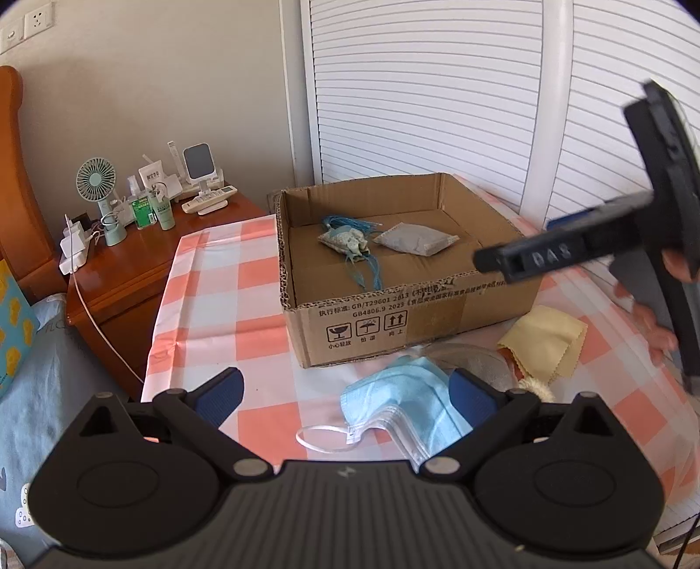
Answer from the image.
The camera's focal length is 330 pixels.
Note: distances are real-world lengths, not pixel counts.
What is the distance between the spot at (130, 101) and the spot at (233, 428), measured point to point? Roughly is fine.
882 mm.
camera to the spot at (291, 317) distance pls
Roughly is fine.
243 mm.
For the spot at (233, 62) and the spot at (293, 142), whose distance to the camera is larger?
The spot at (293, 142).
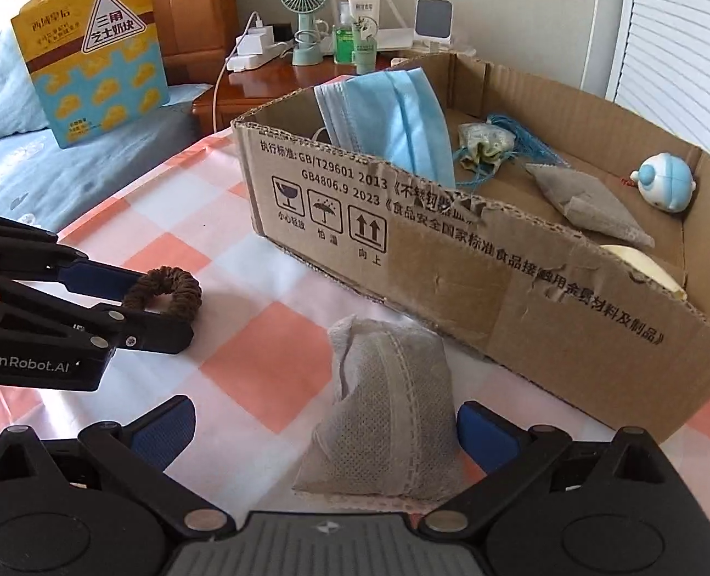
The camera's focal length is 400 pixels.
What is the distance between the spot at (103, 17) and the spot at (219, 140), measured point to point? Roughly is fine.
465 mm.
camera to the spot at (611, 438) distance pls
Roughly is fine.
150 mm.
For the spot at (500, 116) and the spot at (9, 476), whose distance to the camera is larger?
The spot at (500, 116).
